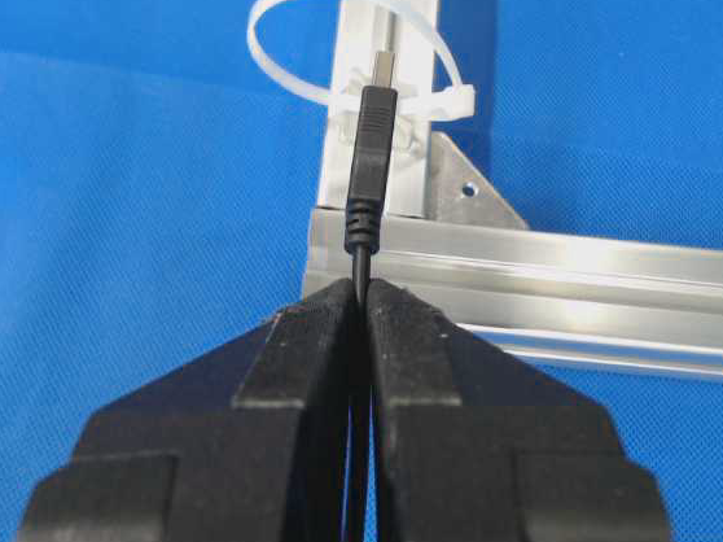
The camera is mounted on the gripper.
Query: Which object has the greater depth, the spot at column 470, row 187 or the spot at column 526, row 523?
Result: The spot at column 470, row 187
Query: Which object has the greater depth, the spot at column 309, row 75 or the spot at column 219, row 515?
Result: The spot at column 309, row 75
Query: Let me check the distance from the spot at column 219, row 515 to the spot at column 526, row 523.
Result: About 2.4 cm
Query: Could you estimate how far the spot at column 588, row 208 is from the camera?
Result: About 26.3 cm
